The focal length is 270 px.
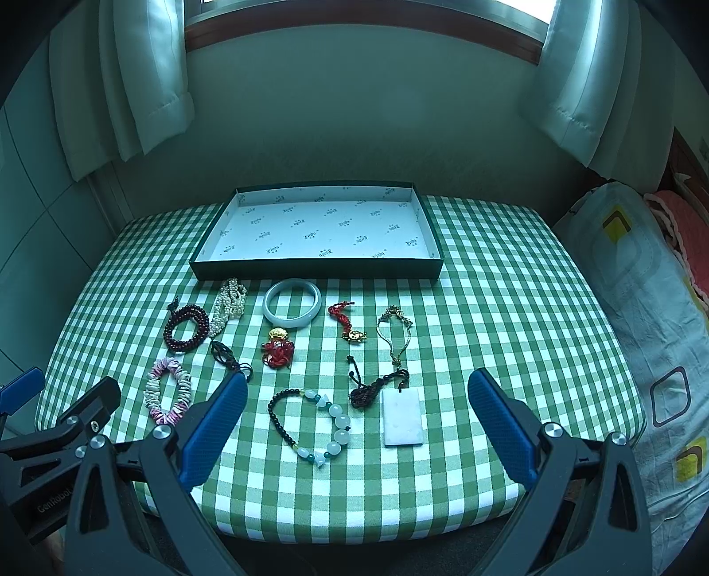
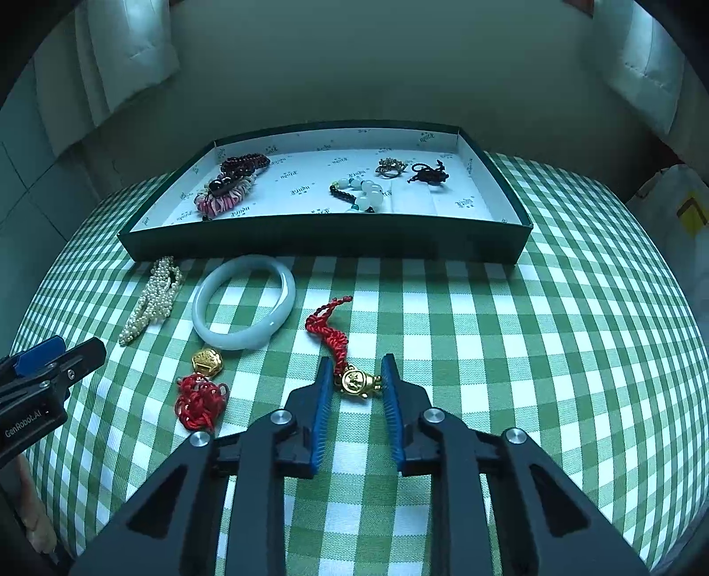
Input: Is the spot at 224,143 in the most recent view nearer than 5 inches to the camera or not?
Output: Nope.
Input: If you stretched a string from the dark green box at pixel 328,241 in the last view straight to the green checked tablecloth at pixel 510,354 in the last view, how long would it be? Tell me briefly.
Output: Straight line: 5.0 inches.
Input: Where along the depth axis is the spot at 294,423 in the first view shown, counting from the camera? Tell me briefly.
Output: Around 8.8 inches.
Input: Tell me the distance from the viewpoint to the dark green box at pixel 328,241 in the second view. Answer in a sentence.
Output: I'd estimate 6.7 inches.
